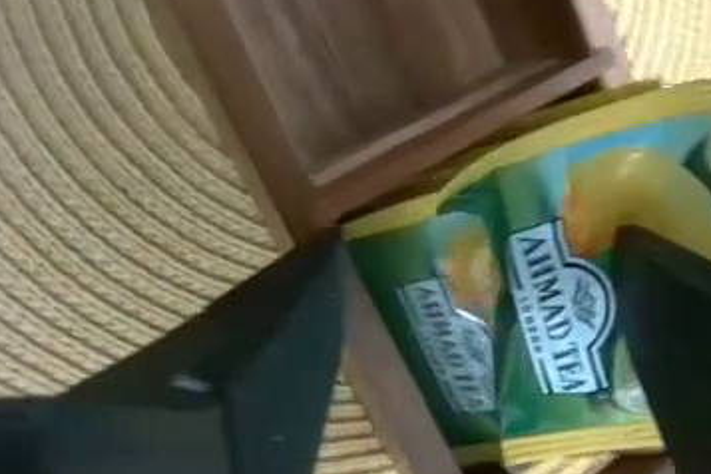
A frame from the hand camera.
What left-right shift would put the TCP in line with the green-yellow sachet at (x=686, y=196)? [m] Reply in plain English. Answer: The lateral move that lines the hand up with the green-yellow sachet at (x=686, y=196) is 0.027 meters to the right.
